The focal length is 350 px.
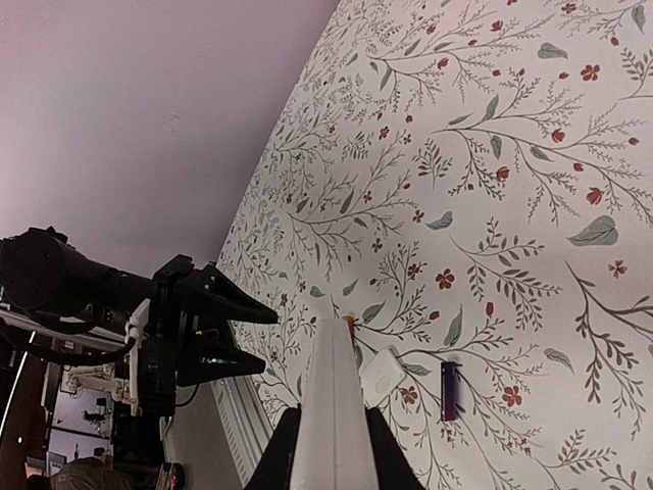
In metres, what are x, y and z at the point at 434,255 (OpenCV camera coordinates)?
(0.087, 0.010, 0.277)

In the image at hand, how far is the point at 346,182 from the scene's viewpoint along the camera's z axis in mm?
417

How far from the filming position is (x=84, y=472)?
1.79 m

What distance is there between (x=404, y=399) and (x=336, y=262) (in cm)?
17.6

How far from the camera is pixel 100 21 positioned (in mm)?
506

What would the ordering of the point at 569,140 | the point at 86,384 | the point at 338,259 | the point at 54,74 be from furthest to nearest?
the point at 86,384 > the point at 54,74 > the point at 338,259 > the point at 569,140

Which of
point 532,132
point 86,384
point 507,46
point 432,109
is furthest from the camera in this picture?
point 86,384

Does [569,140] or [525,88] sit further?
[525,88]

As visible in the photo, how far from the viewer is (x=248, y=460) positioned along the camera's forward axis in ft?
1.38

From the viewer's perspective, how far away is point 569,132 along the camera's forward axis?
0.20 m

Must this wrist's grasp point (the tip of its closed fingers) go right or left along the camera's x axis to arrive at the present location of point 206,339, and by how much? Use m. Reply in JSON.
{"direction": "left", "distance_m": 0.116}

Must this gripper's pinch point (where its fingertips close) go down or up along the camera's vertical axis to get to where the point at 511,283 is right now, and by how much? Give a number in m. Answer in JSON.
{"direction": "up", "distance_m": 0.026}

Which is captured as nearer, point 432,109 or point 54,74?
point 432,109

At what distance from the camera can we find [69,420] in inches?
111.58

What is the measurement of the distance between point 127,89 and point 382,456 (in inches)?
30.19

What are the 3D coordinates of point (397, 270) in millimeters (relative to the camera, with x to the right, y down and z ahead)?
(62, 24, 307)

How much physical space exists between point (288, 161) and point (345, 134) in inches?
6.50

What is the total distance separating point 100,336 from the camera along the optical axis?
2.413 ft

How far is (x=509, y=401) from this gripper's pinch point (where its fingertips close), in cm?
15.5

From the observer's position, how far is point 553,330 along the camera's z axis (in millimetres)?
178

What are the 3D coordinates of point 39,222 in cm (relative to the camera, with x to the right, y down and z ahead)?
(-63.8, -4.8, 58.6)

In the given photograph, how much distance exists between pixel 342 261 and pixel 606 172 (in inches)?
10.73

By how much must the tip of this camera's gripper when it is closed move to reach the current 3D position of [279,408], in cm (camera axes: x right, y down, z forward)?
(-6.2, 15.1, 30.2)

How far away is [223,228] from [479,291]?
664 millimetres

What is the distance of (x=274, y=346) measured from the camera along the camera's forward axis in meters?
0.45

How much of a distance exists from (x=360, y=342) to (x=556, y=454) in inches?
7.97

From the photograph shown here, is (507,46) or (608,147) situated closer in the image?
(608,147)
